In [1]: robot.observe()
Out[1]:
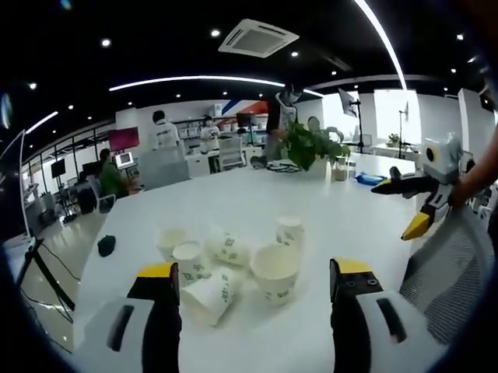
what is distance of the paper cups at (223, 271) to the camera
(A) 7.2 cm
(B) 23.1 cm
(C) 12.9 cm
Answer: (B) 23.1 cm
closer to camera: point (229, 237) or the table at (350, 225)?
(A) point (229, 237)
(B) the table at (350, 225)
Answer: (A) point (229, 237)
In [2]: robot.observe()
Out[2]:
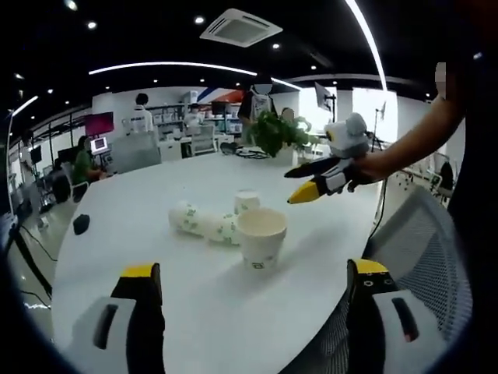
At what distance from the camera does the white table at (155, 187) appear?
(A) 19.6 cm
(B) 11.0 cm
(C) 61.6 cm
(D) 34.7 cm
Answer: (C) 61.6 cm
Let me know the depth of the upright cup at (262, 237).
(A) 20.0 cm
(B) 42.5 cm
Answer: (A) 20.0 cm
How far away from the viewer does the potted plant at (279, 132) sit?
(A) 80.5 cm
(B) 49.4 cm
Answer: (A) 80.5 cm
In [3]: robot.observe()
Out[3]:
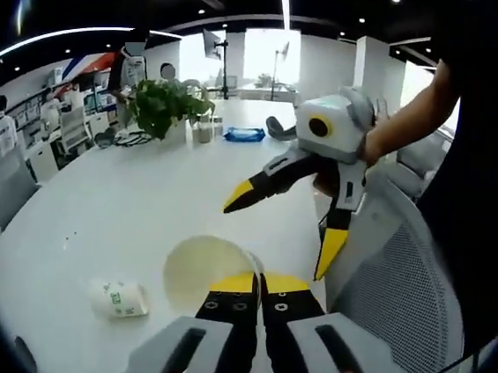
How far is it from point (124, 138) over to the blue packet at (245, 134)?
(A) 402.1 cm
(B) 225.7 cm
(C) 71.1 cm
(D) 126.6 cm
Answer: (C) 71.1 cm
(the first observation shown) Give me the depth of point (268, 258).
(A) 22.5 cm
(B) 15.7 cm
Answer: (A) 22.5 cm
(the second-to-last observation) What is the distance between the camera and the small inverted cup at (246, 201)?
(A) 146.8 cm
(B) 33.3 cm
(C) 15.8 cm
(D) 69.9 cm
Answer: (B) 33.3 cm
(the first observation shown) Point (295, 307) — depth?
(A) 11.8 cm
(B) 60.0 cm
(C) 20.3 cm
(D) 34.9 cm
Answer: (C) 20.3 cm
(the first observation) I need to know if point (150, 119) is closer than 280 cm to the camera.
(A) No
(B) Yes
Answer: (A) No
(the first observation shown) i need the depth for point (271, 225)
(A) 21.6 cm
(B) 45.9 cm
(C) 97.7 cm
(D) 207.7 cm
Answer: (B) 45.9 cm
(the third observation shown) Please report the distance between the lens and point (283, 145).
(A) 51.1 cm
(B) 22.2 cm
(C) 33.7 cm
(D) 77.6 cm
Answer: (D) 77.6 cm
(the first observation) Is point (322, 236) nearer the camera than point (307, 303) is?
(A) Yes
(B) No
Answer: (B) No
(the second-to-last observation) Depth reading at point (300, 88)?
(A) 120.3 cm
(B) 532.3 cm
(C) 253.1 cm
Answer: (B) 532.3 cm
